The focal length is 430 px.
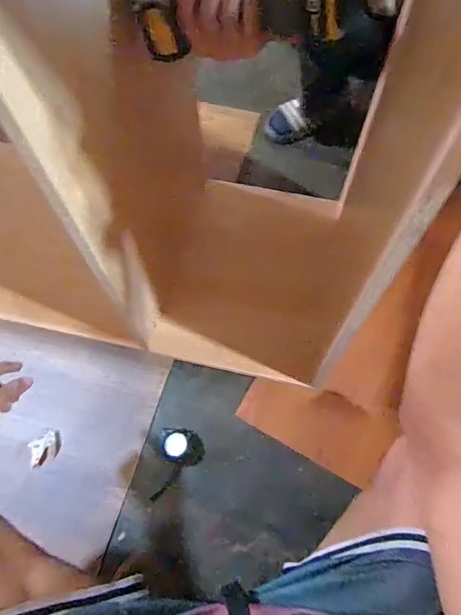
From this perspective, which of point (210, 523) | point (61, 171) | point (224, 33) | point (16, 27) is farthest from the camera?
point (210, 523)

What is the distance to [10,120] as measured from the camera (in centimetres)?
36.3

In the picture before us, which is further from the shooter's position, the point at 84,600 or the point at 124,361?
the point at 124,361

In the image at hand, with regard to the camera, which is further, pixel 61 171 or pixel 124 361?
pixel 124 361

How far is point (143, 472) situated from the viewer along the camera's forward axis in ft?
2.667

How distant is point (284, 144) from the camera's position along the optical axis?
1.180m

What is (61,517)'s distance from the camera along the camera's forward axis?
0.787 m

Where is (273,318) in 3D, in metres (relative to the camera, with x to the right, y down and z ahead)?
(0.092, 0.024, 0.906)

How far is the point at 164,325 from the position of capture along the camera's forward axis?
901 mm

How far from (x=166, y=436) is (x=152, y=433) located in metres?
0.046

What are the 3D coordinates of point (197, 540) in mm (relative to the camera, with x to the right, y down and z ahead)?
(-60, 421, 774)

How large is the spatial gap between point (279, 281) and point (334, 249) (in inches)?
5.19

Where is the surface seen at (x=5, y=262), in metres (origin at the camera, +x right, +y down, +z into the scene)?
(-0.735, -0.145, 1.399)

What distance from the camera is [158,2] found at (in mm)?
477

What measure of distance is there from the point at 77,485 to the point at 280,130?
3.235 feet

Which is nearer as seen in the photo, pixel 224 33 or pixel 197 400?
pixel 224 33

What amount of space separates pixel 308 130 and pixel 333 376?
699 mm

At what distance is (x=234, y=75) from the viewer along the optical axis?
53.26 inches

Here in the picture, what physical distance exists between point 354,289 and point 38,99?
64.6 centimetres

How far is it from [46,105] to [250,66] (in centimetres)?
111.8

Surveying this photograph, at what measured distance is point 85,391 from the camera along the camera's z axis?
0.850 m

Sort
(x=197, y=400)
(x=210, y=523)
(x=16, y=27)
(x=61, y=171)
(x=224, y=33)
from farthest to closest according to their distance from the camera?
(x=197, y=400) > (x=210, y=523) > (x=224, y=33) > (x=61, y=171) > (x=16, y=27)

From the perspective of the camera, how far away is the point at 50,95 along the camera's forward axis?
0.407 metres
